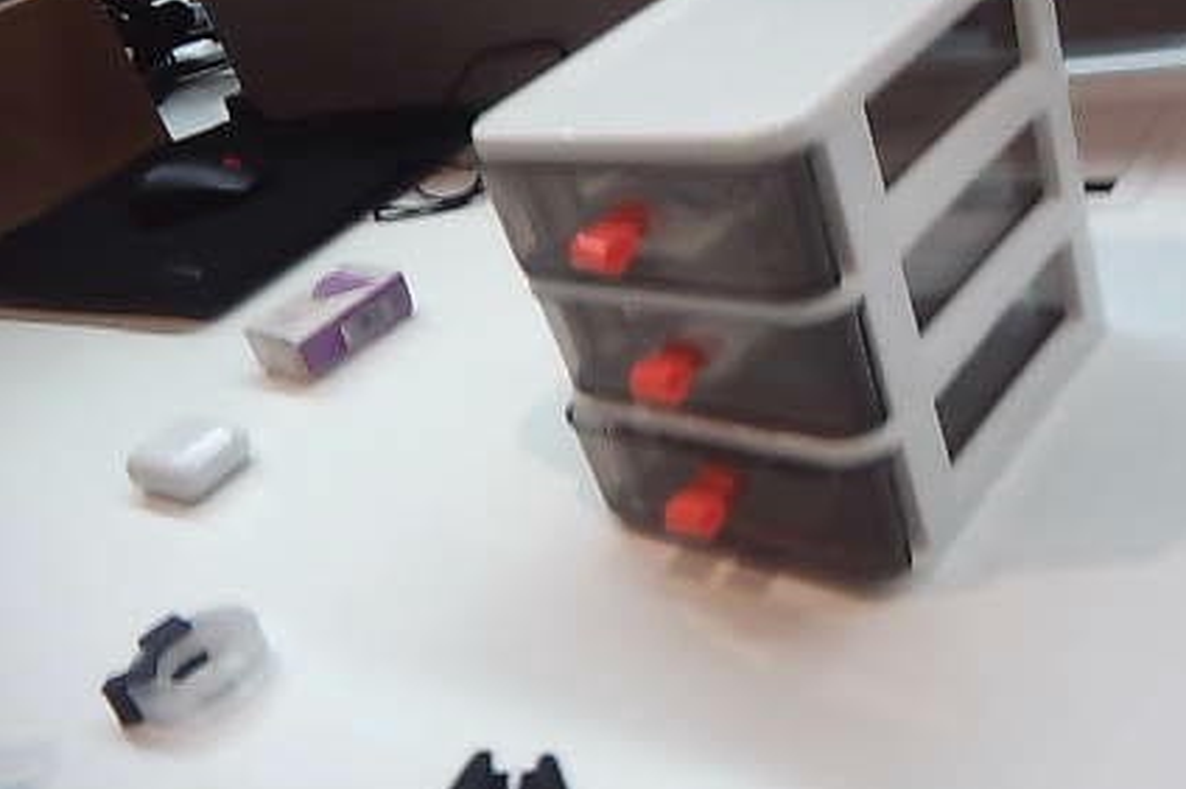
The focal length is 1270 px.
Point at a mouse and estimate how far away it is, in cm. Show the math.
Position in the image: (177, 188)
Edge pixels: (135, 200), (261, 164)
Apparent size = √((261 − 135)² + (200 − 164)²) = 131 px
Real size ≈ 9.5 cm
Distance = focal length × real size / apparent size = 1270 × 9.5 / 131 = 92.1 cm
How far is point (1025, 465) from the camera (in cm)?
43.9
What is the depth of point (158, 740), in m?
0.457
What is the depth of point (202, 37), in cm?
162.4
